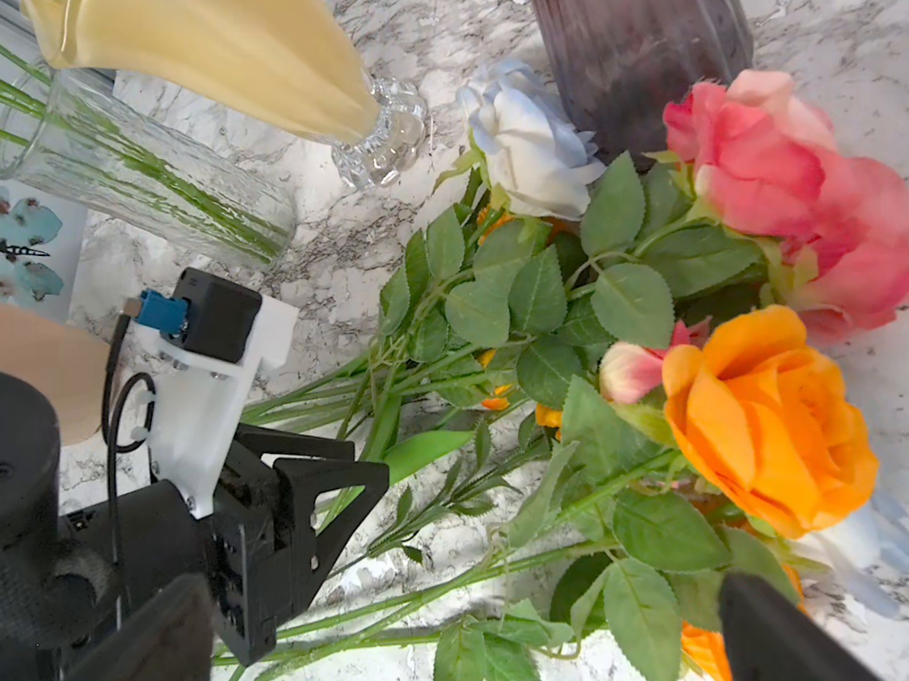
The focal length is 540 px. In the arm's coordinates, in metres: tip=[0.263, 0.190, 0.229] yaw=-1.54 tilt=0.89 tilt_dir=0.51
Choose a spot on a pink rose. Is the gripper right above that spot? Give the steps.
Pink rose: pixel (780, 184)
Where the gripper would land: (649, 539)
Gap right in the image ≈ 0.067 m
Gap up in the image ≈ 0.125 m
Image right, in the arm's axes = (cos(yaw), sin(yaw)) = (cos(-1.54), sin(-1.54)) = (0.031, -1.000)
Image up, in the arm's axes = (-sin(yaw), cos(yaw)) = (1.000, 0.031)
Move = gap right · image right + gap up · image up = 0.067 · (0.031, -1.000) + 0.125 · (1.000, 0.031) = (0.127, -0.063) m
Target = tip + move = (0.263, 0.190) + (0.127, -0.063) = (0.390, 0.127) m
Distance to move = √(0.127² + (-0.063)²) = 0.142 m
Lined up (within 0.02 m)? 0.142 ≥ 0.02, so no
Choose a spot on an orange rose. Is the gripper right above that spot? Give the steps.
Orange rose: pixel (768, 426)
Where the gripper would land: (649, 539)
Gap right in the image ≈ 0.051 m
Gap up in the image ≈ 0.038 m
Image right, in the arm's axes = (cos(yaw), sin(yaw)) = (cos(-1.54), sin(-1.54)) = (0.031, -1.000)
Image up, in the arm's axes = (-sin(yaw), cos(yaw)) = (1.000, 0.031)
Move = gap right · image right + gap up · image up = 0.051 · (0.031, -1.000) + 0.038 · (1.000, 0.031) = (0.040, -0.050) m
Target = tip + move = (0.263, 0.190) + (0.040, -0.050) = (0.303, 0.140) m
Distance to move = √(0.040² + (-0.050)²) = 0.064 m
Lined up (within 0.02 m)? 0.064 ≥ 0.02, so no
